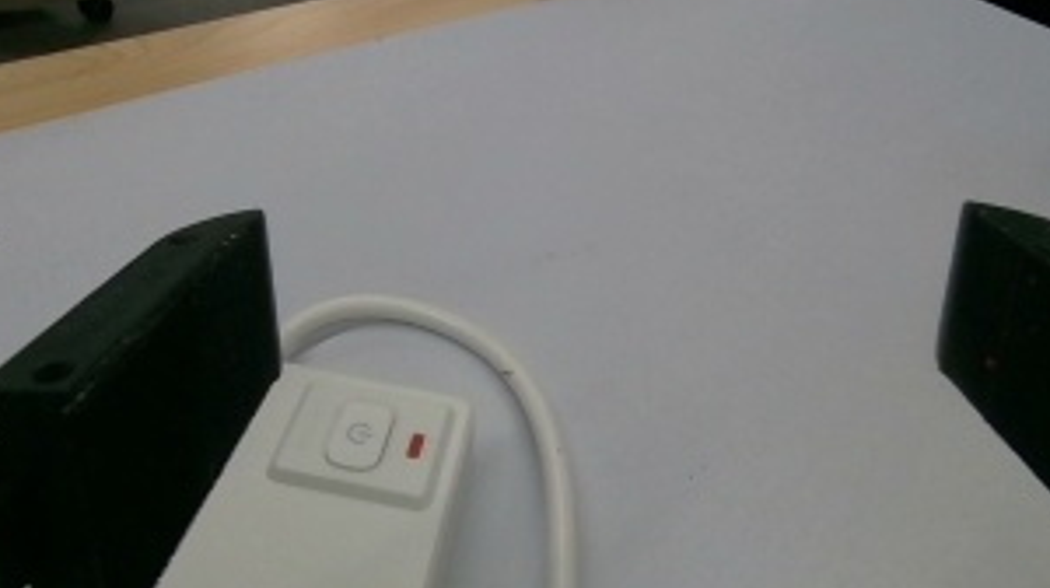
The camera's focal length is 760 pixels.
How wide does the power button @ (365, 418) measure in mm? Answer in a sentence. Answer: The power button @ (365, 418) is roughly 14 mm across.
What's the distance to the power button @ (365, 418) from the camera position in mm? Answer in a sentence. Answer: The power button @ (365, 418) is at a depth of 187 mm.
